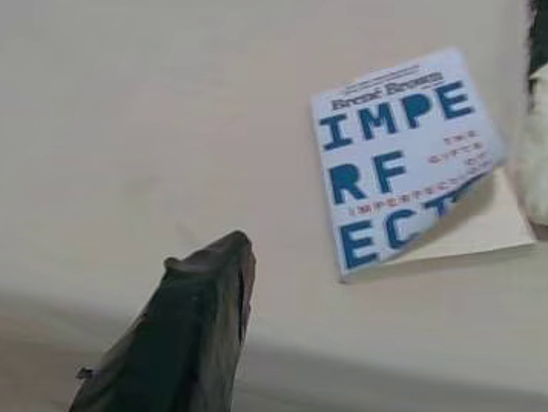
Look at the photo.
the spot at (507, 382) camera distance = 15.6 in
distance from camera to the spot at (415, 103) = 20.8 in
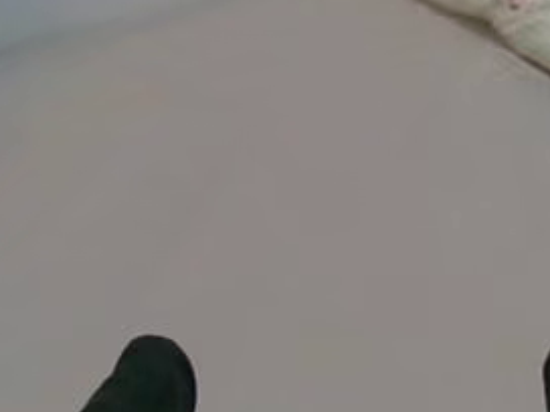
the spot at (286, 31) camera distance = 34.5 in
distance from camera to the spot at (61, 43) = 35.5 in
